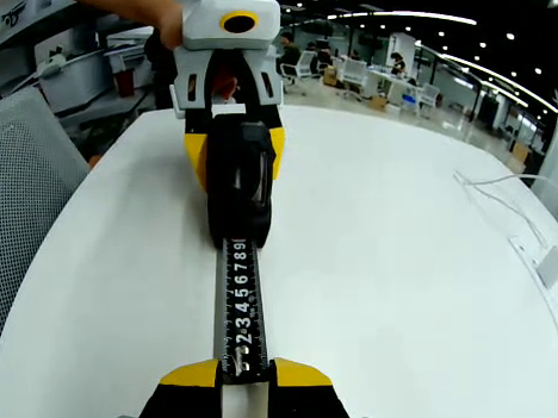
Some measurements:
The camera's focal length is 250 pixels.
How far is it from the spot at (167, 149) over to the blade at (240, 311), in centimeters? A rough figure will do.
about 29 centimeters
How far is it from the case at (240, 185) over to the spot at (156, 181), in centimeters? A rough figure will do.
about 15 centimeters
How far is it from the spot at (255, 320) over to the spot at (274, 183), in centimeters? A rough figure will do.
about 17 centimeters
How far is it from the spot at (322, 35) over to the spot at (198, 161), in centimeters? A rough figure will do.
about 577 centimeters
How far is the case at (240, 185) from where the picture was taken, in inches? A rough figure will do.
about 7 inches
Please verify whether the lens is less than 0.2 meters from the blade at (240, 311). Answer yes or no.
yes
